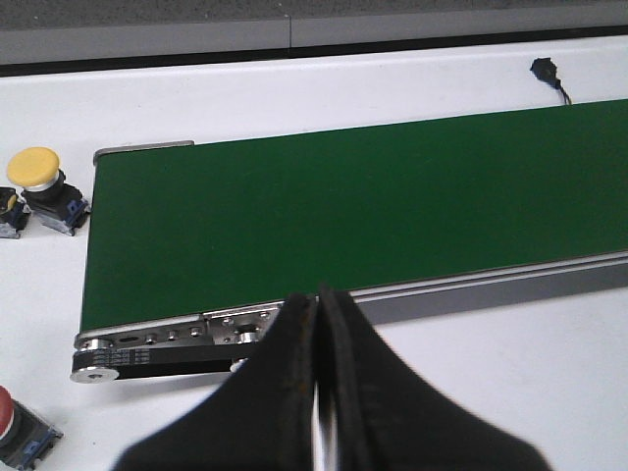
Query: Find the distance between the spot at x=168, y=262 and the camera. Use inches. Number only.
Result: 13.2
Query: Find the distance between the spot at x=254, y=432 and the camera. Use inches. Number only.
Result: 2.5
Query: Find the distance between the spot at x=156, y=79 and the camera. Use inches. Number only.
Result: 21.1
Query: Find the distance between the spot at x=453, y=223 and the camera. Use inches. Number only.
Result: 14.3
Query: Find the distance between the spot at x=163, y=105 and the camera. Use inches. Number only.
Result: 20.2
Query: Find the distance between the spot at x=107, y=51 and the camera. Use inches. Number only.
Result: 20.9
